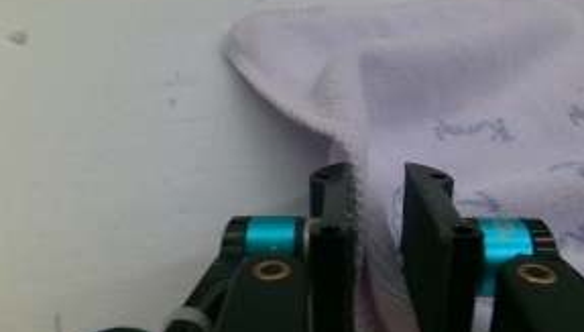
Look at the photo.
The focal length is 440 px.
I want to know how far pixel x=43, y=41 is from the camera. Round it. 15 centimeters
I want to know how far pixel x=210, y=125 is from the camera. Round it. 14 centimeters
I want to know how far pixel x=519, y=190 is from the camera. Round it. 11 centimeters
